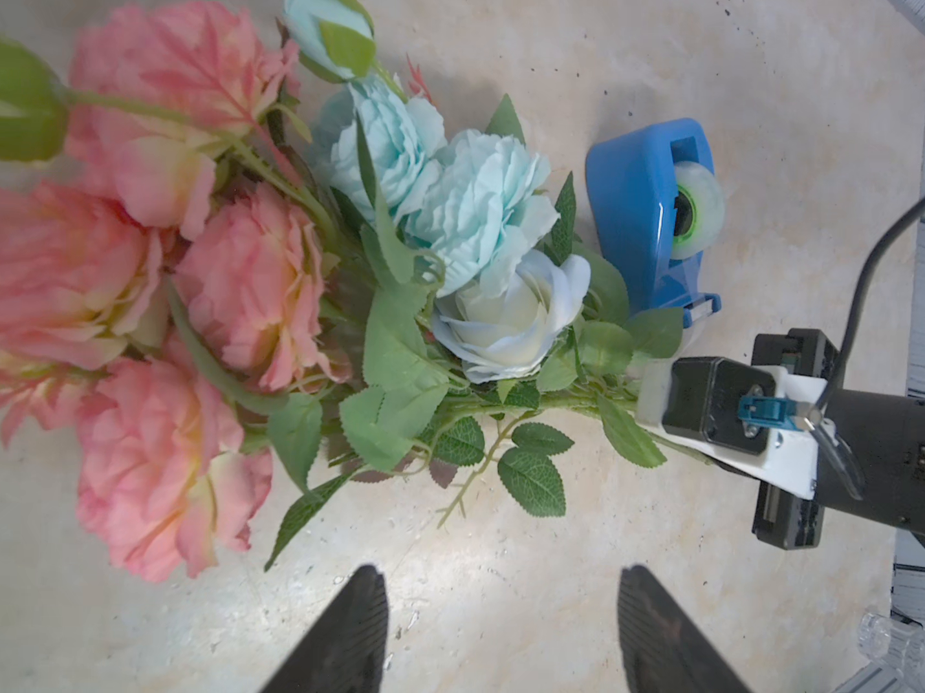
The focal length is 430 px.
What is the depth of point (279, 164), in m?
0.126
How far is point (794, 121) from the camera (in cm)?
38.6
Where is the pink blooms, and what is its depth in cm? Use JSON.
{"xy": [123, 300], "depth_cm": 11.0}
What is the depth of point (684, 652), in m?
0.065
